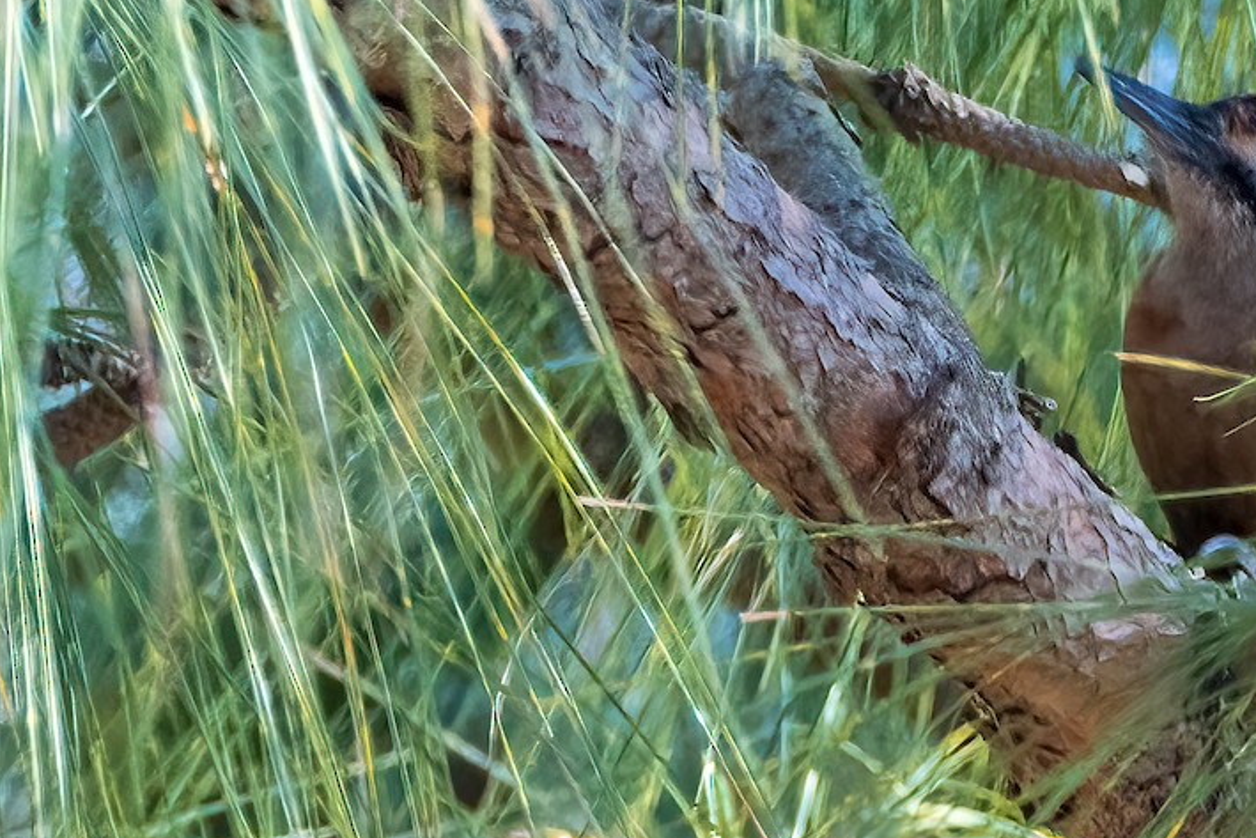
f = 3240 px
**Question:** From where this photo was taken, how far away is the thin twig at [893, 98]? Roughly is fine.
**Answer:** 0.60 meters

